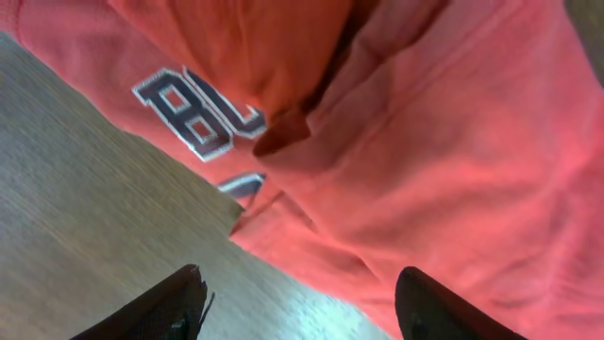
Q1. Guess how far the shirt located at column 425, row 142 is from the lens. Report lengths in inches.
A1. 4.6 in

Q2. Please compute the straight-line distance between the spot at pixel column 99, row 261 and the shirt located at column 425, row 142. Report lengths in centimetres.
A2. 18.6 cm

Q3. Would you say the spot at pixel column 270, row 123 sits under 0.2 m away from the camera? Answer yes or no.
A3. Yes

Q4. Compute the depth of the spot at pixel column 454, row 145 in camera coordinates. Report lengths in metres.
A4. 0.119 m

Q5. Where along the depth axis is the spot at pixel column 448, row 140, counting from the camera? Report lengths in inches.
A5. 4.6 in

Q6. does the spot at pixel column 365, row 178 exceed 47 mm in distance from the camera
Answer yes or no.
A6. Yes

